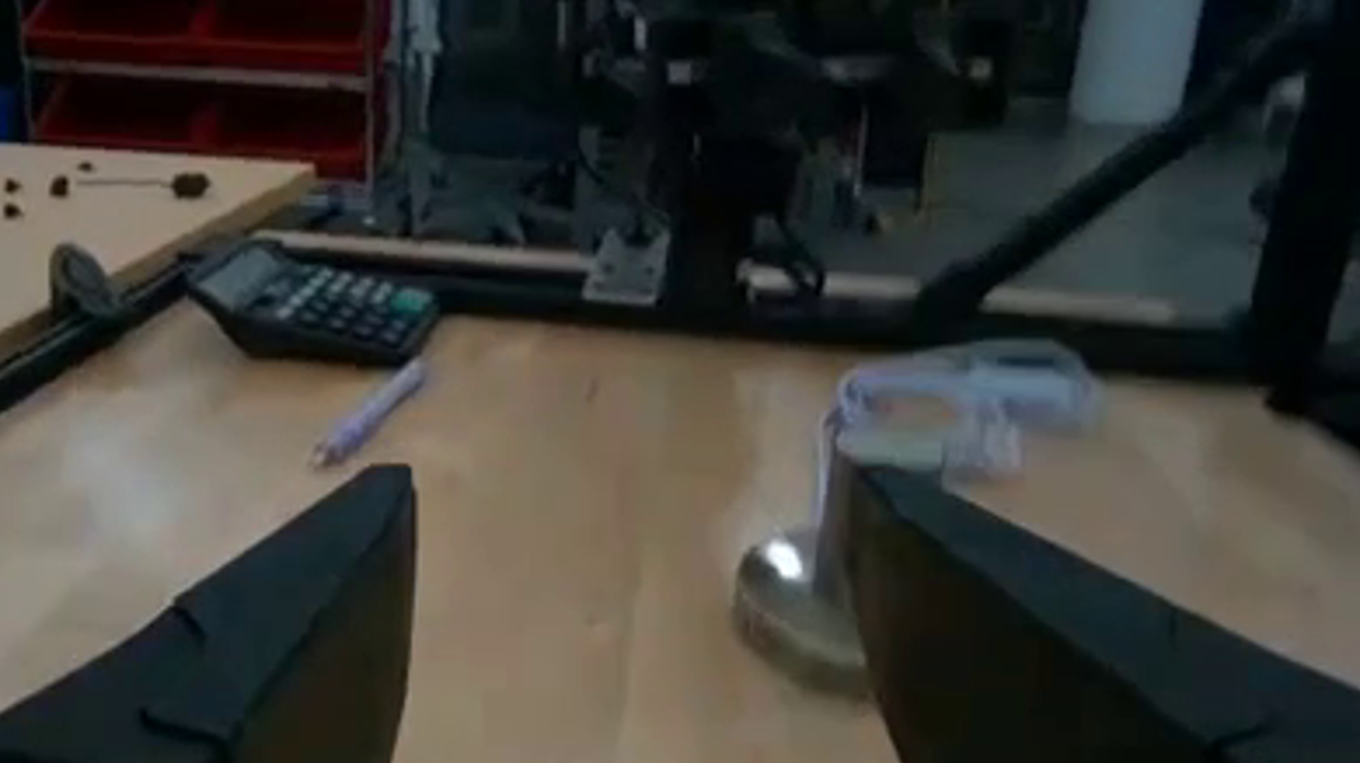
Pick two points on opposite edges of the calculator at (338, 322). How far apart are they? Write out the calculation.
Real size ≈ 15.4 cm
Edges: (190, 276), (419, 348)
Apparent size = √((419 - 190)² + (348 - 276)²) = 240 px
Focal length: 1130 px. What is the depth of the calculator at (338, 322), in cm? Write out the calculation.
Distance from the camera = focal length · real size / apparent size = 1130 · 15.4 / 240 = 72.5 cm
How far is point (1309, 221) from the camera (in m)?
0.665
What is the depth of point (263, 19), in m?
3.319
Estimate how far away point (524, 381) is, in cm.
66.6
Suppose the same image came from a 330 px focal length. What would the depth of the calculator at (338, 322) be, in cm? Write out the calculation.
Distance from the camera = focal length · real size / apparent size = 330 · 15.4 / 240 = 21.2 cm
